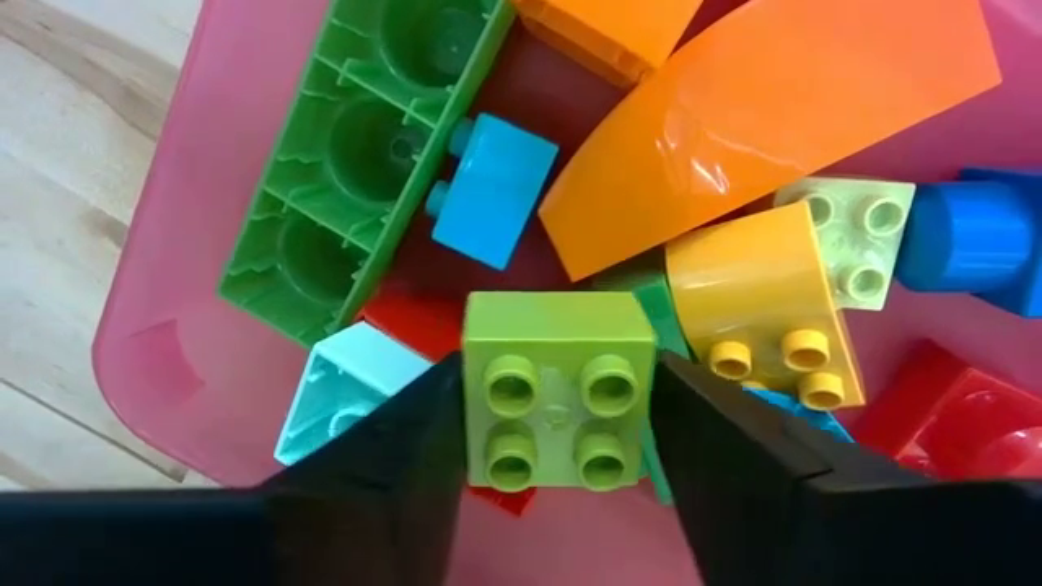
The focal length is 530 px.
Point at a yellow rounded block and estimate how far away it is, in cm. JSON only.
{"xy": [761, 319], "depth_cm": 11.7}
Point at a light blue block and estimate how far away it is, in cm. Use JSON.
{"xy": [482, 205], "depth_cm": 12.2}
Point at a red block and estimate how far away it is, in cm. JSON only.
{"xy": [953, 422], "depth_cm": 13.6}
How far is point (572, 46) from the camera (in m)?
0.114
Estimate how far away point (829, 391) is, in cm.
12.1
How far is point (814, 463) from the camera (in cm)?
6.2
